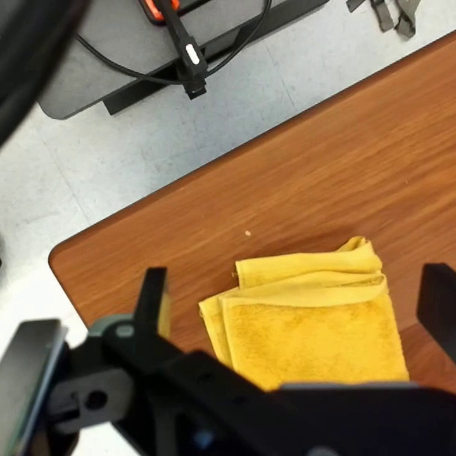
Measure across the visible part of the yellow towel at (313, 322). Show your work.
Real size: about 19.0 cm
Endpoints: (211, 344), (392, 306)
Size in pixels = sqrt((392 - 211)^2 + (344 - 306)^2) = 185 px
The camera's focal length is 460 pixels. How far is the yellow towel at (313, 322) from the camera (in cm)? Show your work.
Distance = focal length * real size / size in pixels = 460 * 19.0 / 185 = 47.2 cm
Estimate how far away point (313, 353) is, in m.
0.485
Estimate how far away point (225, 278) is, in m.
0.481
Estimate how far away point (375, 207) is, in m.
0.470
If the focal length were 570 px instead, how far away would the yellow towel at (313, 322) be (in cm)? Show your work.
Distance = focal length * real size / size in pixels = 570 * 19.0 / 185 = 58.5 cm
